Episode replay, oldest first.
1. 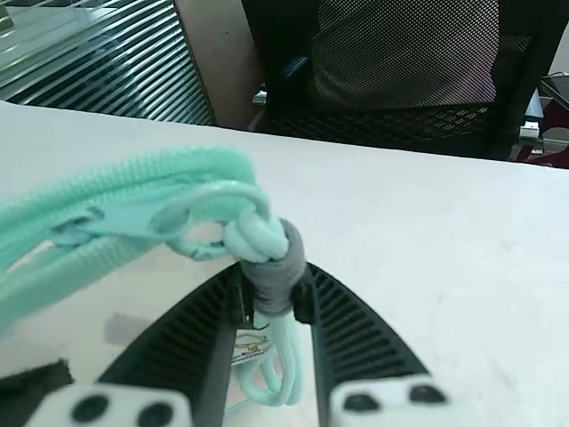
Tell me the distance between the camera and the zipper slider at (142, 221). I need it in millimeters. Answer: 100
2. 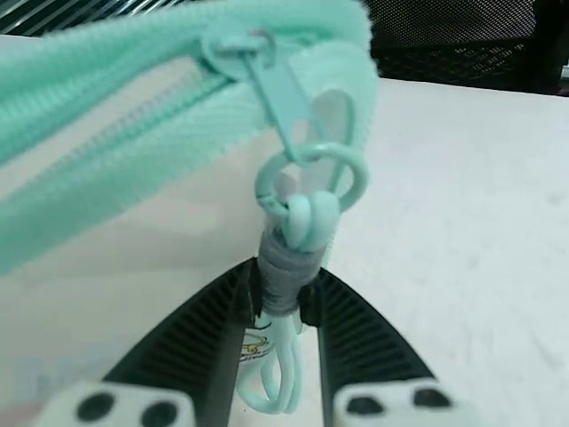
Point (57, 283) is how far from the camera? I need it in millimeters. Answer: 297
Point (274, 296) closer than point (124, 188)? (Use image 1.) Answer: nope
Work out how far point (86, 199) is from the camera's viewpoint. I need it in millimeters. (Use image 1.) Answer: 97
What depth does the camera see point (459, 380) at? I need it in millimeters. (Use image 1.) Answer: 250
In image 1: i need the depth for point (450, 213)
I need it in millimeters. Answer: 367
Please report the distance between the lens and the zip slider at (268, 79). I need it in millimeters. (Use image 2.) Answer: 103
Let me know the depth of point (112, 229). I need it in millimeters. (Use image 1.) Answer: 99
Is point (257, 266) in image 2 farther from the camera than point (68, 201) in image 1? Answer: yep
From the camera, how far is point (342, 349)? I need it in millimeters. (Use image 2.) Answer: 98
